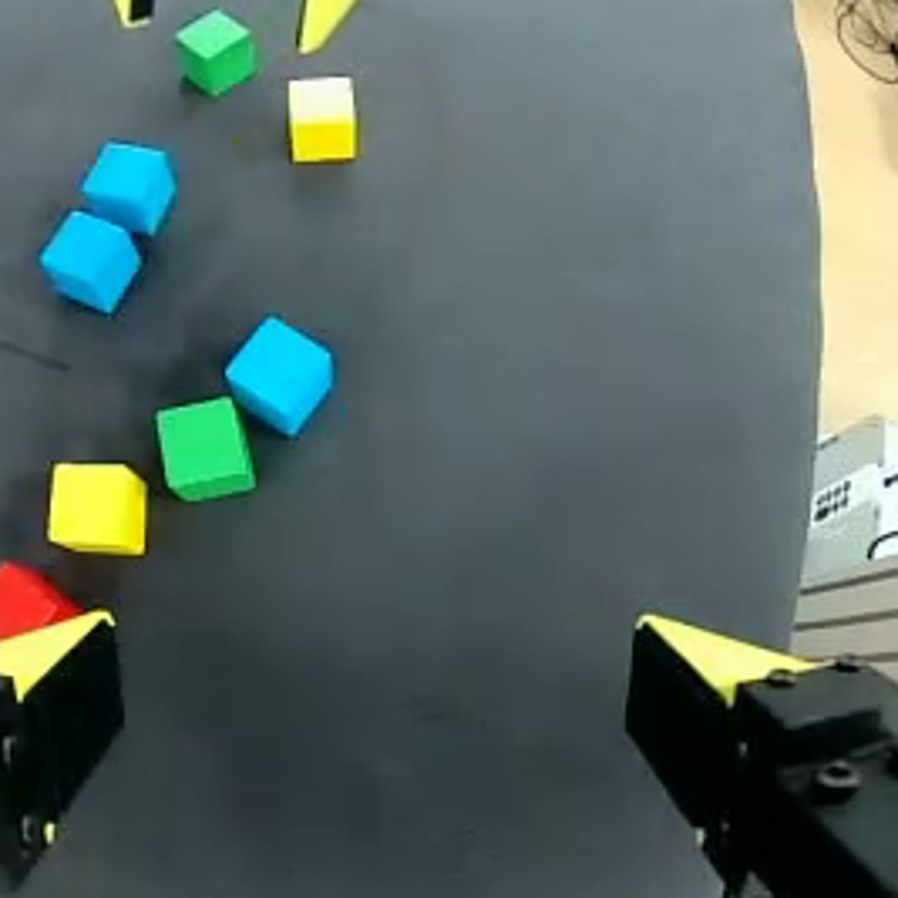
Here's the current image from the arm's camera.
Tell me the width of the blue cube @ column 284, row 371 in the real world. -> 36 mm
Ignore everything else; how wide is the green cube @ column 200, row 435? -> 33 mm
